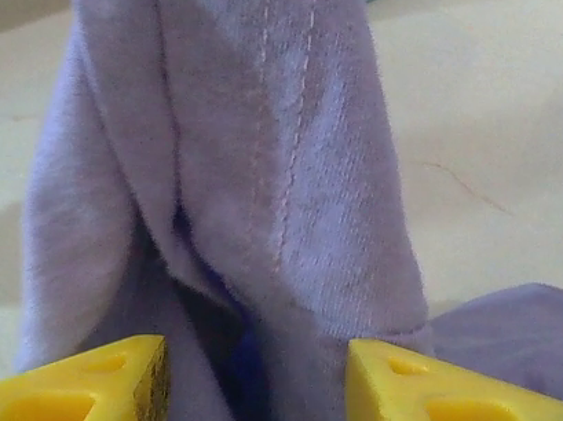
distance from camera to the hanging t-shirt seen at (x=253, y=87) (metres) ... 0.083
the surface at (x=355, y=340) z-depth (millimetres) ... 91
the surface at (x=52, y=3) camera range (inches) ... 24.0
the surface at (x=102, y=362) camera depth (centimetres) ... 8.1
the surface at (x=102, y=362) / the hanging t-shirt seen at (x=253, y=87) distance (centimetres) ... 4.7
